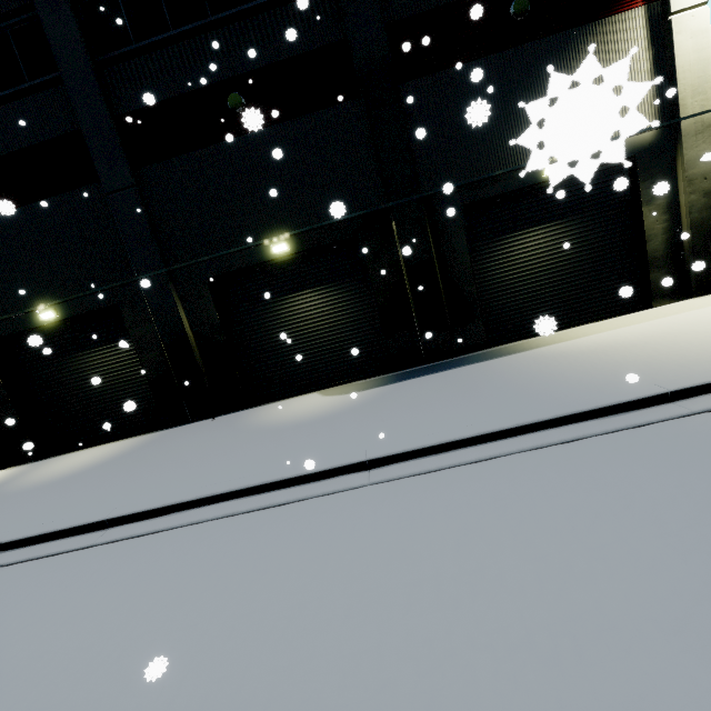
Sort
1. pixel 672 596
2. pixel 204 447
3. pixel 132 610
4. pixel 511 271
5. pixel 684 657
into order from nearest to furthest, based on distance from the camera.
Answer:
pixel 684 657
pixel 672 596
pixel 132 610
pixel 204 447
pixel 511 271

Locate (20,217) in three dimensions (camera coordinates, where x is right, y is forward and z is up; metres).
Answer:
(-10.36, 10.99, 4.28)

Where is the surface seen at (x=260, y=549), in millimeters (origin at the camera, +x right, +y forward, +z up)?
(-1326, 4961, -2705)

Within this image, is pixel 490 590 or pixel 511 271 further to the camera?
pixel 511 271

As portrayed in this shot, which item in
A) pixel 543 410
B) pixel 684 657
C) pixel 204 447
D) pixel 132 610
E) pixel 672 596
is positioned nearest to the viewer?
pixel 684 657

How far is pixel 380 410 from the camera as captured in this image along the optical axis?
8.28 metres

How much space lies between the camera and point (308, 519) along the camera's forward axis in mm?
5348

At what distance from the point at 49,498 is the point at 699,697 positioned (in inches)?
449

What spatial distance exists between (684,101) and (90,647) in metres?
16.4

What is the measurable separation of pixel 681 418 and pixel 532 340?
5488 millimetres

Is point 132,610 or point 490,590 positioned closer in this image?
point 490,590

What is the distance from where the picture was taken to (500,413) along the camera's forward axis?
646 centimetres

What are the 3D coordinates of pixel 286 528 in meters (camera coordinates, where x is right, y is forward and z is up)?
(-1.03, 5.29, -2.57)

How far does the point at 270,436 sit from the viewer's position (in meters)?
8.58

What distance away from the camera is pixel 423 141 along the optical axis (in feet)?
33.1

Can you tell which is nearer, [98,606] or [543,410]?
[98,606]

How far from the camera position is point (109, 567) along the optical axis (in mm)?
5535

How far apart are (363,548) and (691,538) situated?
11.0 feet

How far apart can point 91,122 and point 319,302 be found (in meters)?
8.19

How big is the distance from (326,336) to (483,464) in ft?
23.7

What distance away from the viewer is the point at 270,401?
12.2 metres

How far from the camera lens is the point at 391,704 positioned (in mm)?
2732

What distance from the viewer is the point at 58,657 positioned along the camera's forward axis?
407 centimetres
